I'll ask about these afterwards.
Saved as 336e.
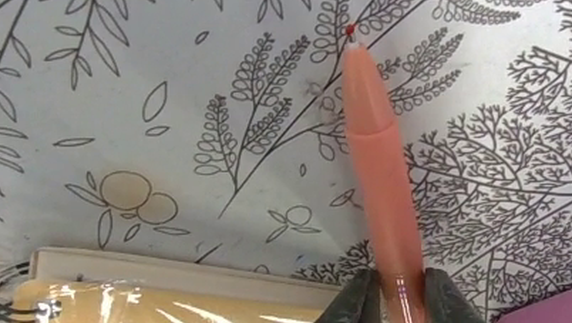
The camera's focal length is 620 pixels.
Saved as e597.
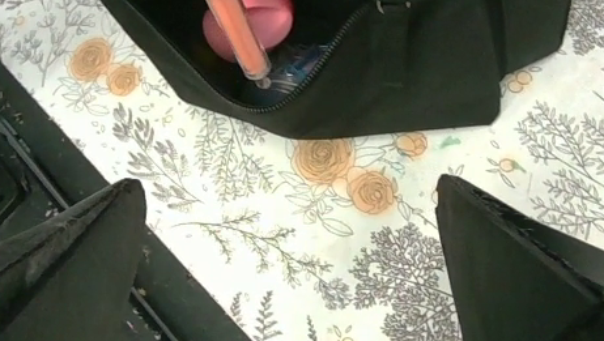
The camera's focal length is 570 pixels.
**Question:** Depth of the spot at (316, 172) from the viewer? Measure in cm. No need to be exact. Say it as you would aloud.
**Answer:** Thirty-seven centimetres.

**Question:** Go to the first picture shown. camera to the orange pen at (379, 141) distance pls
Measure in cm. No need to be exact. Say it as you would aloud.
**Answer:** Twelve centimetres.

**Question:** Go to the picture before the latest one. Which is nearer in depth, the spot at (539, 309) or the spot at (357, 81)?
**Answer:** The spot at (357, 81).

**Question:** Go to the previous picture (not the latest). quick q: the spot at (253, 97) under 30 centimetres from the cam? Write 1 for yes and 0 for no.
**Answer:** 1

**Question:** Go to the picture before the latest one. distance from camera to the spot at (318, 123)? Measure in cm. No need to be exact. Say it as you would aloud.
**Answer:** Thirteen centimetres.

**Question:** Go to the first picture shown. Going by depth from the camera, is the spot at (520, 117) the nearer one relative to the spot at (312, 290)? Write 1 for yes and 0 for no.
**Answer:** 1

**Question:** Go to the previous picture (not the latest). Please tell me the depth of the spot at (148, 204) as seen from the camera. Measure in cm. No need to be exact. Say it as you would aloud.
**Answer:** Fourteen centimetres.

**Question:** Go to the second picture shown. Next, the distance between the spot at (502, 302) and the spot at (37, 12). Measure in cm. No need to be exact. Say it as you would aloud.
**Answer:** Forty-nine centimetres.

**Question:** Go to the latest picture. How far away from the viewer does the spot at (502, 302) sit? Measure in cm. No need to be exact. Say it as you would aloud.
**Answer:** Ten centimetres.

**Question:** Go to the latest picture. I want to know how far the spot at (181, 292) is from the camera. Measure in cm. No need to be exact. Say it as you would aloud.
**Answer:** Thirty-seven centimetres.

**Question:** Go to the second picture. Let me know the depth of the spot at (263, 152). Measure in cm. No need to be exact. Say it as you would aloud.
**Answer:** Thirty-eight centimetres.

